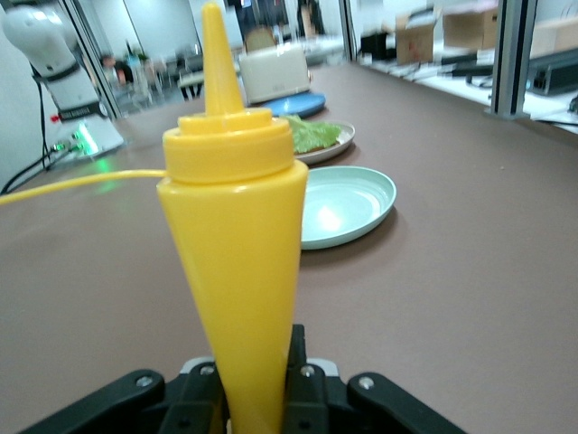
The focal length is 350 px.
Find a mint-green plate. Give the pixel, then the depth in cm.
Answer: 348,204, 46.8 centimetres
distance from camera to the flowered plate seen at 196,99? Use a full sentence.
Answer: I'd need a view that shows the flowered plate, and this one doesn't.
